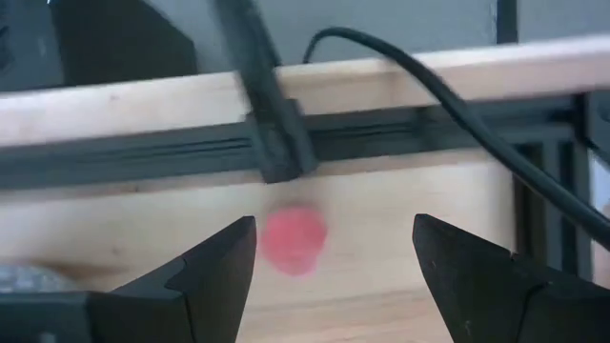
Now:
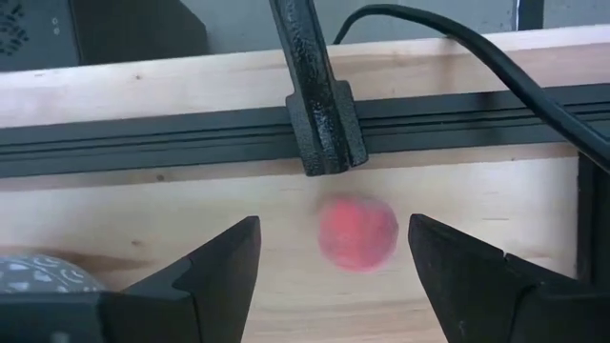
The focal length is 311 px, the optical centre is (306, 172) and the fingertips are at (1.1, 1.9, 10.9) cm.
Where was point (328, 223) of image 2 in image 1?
[275, 229]
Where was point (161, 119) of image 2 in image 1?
[134, 136]
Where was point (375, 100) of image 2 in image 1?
[324, 114]
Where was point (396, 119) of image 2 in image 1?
[345, 131]
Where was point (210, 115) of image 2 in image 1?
[177, 132]
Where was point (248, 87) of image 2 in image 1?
[212, 105]
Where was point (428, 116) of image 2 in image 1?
[373, 127]
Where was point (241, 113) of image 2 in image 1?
[205, 129]
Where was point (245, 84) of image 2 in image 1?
[210, 103]
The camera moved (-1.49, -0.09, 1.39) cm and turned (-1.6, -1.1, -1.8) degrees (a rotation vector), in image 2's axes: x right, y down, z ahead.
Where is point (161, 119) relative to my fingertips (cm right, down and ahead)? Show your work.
Same point in image 1: (134, 136)
Lens distortion: small
With the camera's turn undone = (134, 136) rotated by (1.6, 1.1, 1.8) degrees = (142, 122)
Shift in x = 142 - 161 = -19 px
Pixels from centre = 142 - 306 = -164 px
Depth = (focal length * move right - pixels from centre * move ahead) / shift = (311 * (-1.49) - (-164) * 1.39) / (-19) = (-463.39 - (-227.96)) / (-19) = -235.43 / (-19) = 12.4 cm
Right of the camera = (x - centre x) * depth / focal length = (161 - 306) * 12.4 / 311 = -5.8 cm
Down from the camera = (y - centre y) * depth / focal length = (119 - 172) * 12.4 / 311 = -2.1 cm
Offset = (right, down, depth) - fingertips = (-5.8, -2.1, 12.4) - (1.1, 1.9, 10.9) = (-6.9, -4.0, 1.5) cm
Between the fingers? no
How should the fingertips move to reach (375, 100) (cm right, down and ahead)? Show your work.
Same point in image 1: (324, 114)
Lens distortion: small
With the camera's turn undone = (324, 114) rotated by (1.6, 1.1, 1.8) degrees = (332, 106)
Shift in x = 332 - 375 = -43 px
Pixels from centre = 332 - 306 = 26 px
Depth = (focal length * move right - pixels from centre * move ahead) / shift = (311 * (-1.49) - 26 * 1.39) / (-43) = (-463.39 - 36.14) / (-43) = -499.53 / (-43) = 11.6 cm
Right of the camera = (x - centre x) * depth / focal length = (375 - 306) * 11.6 / 311 = 2.6 cm
Down from the camera = (y - centre y) * depth / focal length = (100 - 172) * 11.6 / 311 = -2.7 cm
Offset = (right, down, depth) - fingertips = (2.6, -2.7, 11.6) - (1.1, 1.9, 10.9) = (1.5, -4.6, 0.7) cm
Between the fingers? no
